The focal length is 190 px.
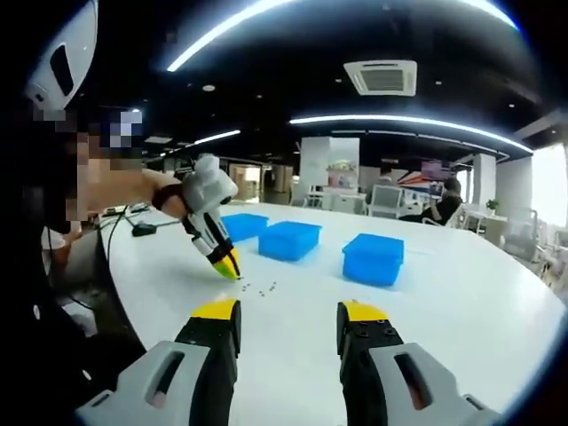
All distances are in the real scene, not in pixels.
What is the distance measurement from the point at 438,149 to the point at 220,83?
189.32 inches

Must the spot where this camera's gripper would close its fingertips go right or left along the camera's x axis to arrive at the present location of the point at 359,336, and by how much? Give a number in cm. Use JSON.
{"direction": "right", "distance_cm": 2.1}

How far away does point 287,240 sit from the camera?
419 millimetres

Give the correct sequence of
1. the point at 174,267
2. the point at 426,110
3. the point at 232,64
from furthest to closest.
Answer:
the point at 426,110
the point at 232,64
the point at 174,267

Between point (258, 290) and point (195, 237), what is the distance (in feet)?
0.44

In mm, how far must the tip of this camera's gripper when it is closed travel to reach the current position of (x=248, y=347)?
113

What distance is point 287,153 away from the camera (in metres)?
4.15

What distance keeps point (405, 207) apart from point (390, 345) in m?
2.98

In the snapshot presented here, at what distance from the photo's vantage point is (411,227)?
2.663ft

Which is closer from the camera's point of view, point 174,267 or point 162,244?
point 174,267

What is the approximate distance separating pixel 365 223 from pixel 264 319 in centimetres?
79.1

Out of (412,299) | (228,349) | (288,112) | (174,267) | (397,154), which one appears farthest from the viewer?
(397,154)

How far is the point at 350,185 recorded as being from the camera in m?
3.93

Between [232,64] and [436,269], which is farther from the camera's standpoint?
[232,64]

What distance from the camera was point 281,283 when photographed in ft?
1.05

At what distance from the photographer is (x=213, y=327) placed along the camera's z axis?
7.4 centimetres

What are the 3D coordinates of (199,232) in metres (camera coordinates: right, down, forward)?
(-0.133, 0.026, 0.262)

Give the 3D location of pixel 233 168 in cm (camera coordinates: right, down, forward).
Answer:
(-126.5, -112.9, 422.7)

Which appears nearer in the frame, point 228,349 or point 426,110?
point 228,349

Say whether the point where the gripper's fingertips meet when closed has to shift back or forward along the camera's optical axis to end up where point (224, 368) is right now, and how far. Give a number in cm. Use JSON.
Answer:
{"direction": "back", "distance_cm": 7.2}

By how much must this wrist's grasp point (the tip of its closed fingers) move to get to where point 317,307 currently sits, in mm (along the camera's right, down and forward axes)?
(33, 80, 124)

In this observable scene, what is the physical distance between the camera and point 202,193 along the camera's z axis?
0.26 metres

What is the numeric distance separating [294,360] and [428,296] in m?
0.27

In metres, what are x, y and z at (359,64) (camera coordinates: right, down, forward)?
(0.819, -1.714, 1.487)

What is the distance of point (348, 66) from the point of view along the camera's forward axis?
157.4 centimetres

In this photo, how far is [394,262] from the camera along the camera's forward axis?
0.959 feet

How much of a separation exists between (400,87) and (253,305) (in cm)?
277.3
